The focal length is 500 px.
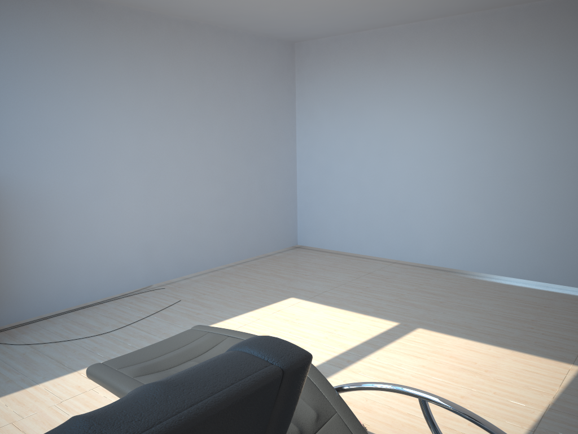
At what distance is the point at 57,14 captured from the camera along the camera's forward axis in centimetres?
448

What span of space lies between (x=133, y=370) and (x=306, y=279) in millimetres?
3886

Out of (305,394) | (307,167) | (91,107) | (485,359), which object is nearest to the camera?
(305,394)

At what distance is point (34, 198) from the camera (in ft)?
14.6

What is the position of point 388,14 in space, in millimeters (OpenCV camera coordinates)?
(1094, -2221, 5495)

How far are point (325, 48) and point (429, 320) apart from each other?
400cm

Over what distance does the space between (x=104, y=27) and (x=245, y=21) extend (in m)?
1.60

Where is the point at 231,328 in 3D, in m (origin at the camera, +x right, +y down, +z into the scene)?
(-0.49, 0.96, 4.31)

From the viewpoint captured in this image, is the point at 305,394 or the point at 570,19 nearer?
the point at 305,394

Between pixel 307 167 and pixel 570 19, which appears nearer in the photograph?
pixel 570 19

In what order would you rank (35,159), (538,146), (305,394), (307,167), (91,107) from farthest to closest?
(307,167) > (538,146) > (91,107) > (35,159) > (305,394)

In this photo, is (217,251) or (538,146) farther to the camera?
(217,251)

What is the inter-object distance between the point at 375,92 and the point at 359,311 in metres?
2.99

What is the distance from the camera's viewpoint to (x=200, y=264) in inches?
237

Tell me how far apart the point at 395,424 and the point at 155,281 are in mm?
3455

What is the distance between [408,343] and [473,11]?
3682 mm

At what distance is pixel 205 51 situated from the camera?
5810mm

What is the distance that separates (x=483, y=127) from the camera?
18.2ft

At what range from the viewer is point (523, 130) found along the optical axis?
5.30 metres

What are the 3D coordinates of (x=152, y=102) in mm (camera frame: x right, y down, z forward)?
(-1454, -1220, 5316)

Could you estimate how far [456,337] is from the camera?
4041mm

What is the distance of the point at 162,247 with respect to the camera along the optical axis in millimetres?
5585

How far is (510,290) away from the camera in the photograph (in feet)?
17.2
